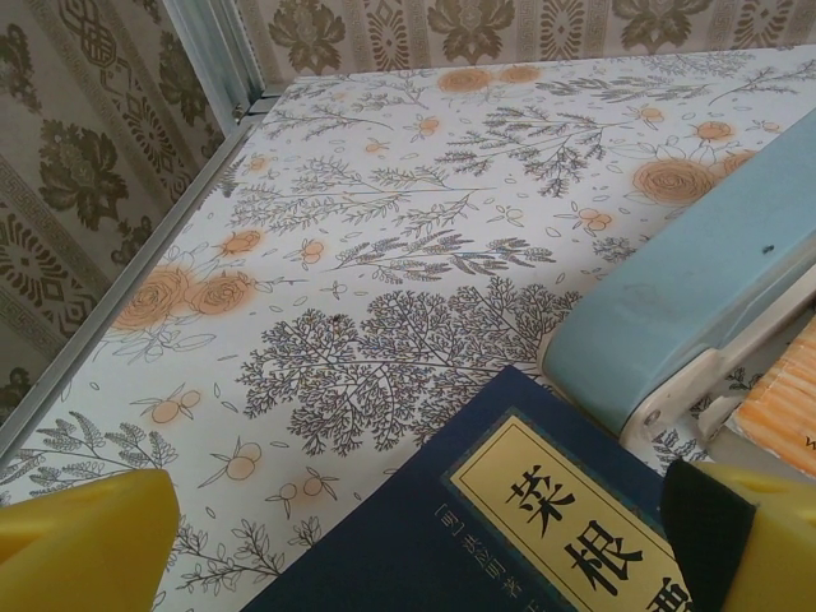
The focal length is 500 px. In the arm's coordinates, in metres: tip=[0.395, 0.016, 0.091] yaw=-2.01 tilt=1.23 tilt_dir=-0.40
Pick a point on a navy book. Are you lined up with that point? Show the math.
Navy book: at (523, 510)
Where the gripper would land if lowered straight down: (449, 584)
Offset right in the image ≈ 0.022 m
Offset up in the image ≈ 0.018 m
Image right, in the arm's axes = (cos(yaw), sin(yaw)) = (cos(-2.01), sin(-2.01)) = (-0.425, -0.905)
Image up, in the arm's axes = (-sin(yaw), cos(yaw)) = (0.905, -0.425)
Move = offset right × image right + offset up × image up = 0.022 × (-0.425, -0.905) + 0.018 × (0.905, -0.425) = (0.007, -0.028) m
New position = tip + move = (0.395, 0.016) + (0.007, -0.028) = (0.402, -0.012) m
Length of the move = √(0.007² + (-0.028)²) = 0.029 m
Lined up (within 0.02 m)? 0.029 ≥ 0.02, so no
